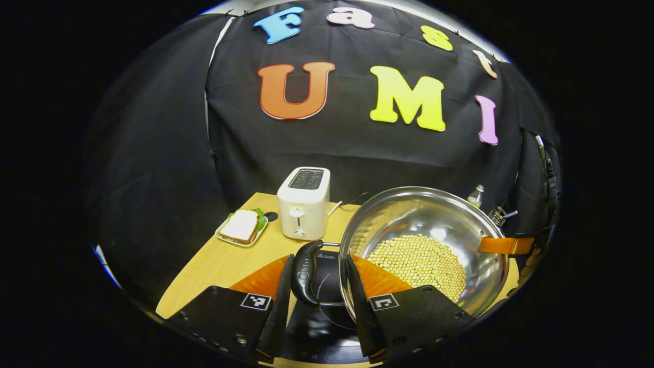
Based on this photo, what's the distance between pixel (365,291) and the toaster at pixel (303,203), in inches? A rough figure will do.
12 inches
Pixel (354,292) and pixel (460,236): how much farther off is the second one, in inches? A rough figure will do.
Depth difference is 4 inches.
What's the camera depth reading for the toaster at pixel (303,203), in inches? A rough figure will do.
The camera is 15 inches from the toaster at pixel (303,203).
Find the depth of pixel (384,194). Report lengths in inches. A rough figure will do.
It's 8 inches away.
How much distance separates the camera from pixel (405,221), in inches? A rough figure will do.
Somewhere near 9 inches.
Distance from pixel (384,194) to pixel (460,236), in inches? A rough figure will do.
roughly 7 inches
